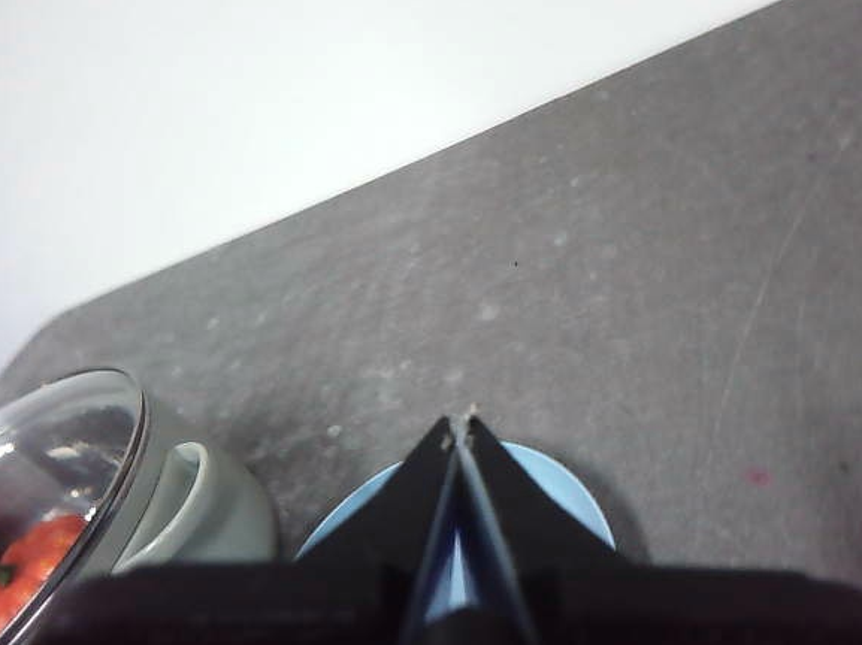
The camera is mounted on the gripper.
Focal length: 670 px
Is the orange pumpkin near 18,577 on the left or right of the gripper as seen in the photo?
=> Left
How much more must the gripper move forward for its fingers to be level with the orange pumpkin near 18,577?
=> 6.7 in
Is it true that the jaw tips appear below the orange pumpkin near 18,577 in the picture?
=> No
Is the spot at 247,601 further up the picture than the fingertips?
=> No
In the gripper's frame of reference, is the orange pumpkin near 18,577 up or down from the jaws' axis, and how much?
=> 7.7 in down
